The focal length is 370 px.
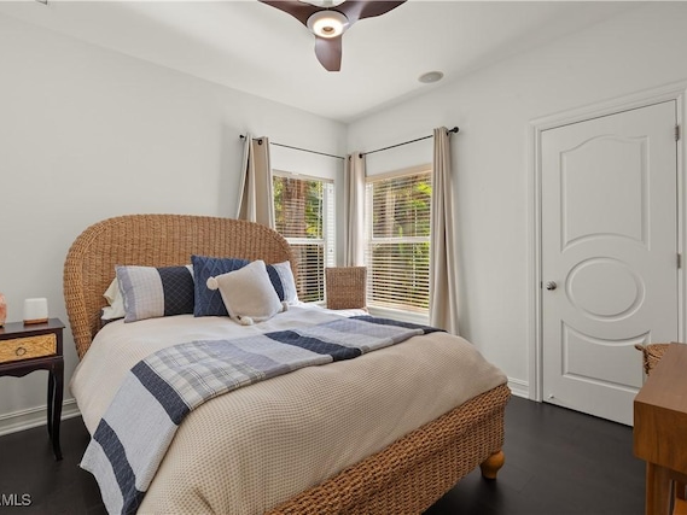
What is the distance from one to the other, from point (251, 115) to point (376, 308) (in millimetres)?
2474

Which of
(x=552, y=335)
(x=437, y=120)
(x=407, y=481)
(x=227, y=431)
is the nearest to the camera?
(x=227, y=431)

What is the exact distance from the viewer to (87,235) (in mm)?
2533

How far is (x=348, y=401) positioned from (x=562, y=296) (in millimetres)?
2278

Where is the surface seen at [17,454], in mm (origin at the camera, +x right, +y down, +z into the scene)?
(-1910, 1152, 2104)

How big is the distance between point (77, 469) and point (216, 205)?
2209 millimetres

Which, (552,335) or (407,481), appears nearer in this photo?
(407,481)

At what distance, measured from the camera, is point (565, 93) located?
2784 millimetres

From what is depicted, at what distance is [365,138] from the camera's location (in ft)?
14.2

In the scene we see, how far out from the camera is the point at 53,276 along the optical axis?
258 cm

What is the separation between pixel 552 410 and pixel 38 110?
425 cm

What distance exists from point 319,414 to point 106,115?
113 inches

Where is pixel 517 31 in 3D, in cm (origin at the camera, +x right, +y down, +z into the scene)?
(126, -164, 270)

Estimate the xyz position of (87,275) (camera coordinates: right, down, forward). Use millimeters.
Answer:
(-1783, 126, 2513)

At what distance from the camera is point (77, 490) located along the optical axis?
177 centimetres

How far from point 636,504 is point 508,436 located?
714 mm

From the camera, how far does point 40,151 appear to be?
8.22 feet

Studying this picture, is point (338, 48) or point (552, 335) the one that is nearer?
point (338, 48)

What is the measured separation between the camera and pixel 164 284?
249 centimetres

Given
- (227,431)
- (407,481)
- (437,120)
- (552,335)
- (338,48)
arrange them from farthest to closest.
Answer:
(437,120) → (552,335) → (338,48) → (407,481) → (227,431)

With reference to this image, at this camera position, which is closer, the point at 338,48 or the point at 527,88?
the point at 338,48

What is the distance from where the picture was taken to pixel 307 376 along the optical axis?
1.28 metres

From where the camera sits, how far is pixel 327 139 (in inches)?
171
